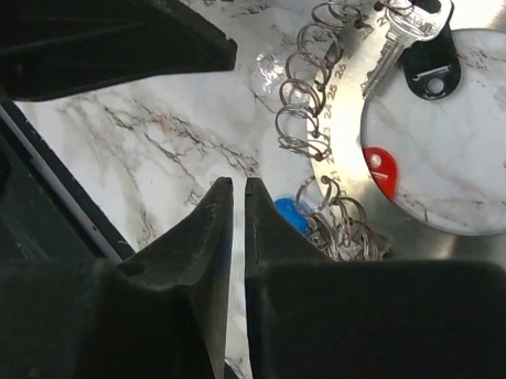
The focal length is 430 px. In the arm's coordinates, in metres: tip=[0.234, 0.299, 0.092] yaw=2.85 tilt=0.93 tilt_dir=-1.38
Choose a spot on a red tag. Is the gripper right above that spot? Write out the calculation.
Red tag: pixel (381, 165)
Where the gripper would land: (326, 157)
Error right in the picture ≈ 0.028 m
Error up in the picture ≈ -0.002 m
Picture right, in the arm's axes = (cos(yaw), sin(yaw)) = (cos(2.85), sin(2.85)) = (-0.958, 0.287)
Picture up, in the arm's axes = (-sin(yaw), cos(yaw)) = (-0.287, -0.958)
Move = error right × picture right + error up × picture up = 0.028 × (-0.958, 0.287) + (-0.002) × (-0.287, -0.958) = (-0.026, 0.010) m
Goal = tip + move = (0.234, 0.299) + (-0.026, 0.010) = (0.208, 0.309) m
Length of the move = √((-0.026)² + 0.010²) = 0.028 m
Lined up (within 0.02 m)? 0.028 ≥ 0.02, so no
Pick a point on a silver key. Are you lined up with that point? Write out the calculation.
Silver key: pixel (413, 23)
Where the gripper would land: (326, 157)
Error right in the picture ≈ 0.041 m
Error up in the picture ≈ 0.061 m
Picture right, in the arm's axes = (cos(yaw), sin(yaw)) = (cos(2.85), sin(2.85)) = (-0.958, 0.287)
Picture up, in the arm's axes = (-sin(yaw), cos(yaw)) = (-0.287, -0.958)
Move = error right × picture right + error up × picture up = 0.041 × (-0.958, 0.287) + 0.061 × (-0.287, -0.958) = (-0.057, -0.047) m
Goal = tip + move = (0.234, 0.299) + (-0.057, -0.047) = (0.177, 0.252) m
Length of the move = √((-0.057)² + (-0.047)²) = 0.074 m
Lined up (within 0.02 m)? 0.074 ≥ 0.02, so no
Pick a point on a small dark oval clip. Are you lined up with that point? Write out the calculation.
Small dark oval clip: pixel (431, 62)
Where the gripper would land: (326, 157)
Error right in the picture ≈ 0.049 m
Error up in the picture ≈ 0.045 m
Picture right, in the arm's axes = (cos(yaw), sin(yaw)) = (cos(2.85), sin(2.85)) = (-0.958, 0.287)
Picture up, in the arm's axes = (-sin(yaw), cos(yaw)) = (-0.287, -0.958)
Move = error right × picture right + error up × picture up = 0.049 × (-0.958, 0.287) + 0.045 × (-0.287, -0.958) = (-0.060, -0.029) m
Goal = tip + move = (0.234, 0.299) + (-0.060, -0.029) = (0.174, 0.270) m
Length of the move = √((-0.060)² + (-0.029)²) = 0.067 m
Lined up (within 0.02 m)? 0.067 ≥ 0.02, so no
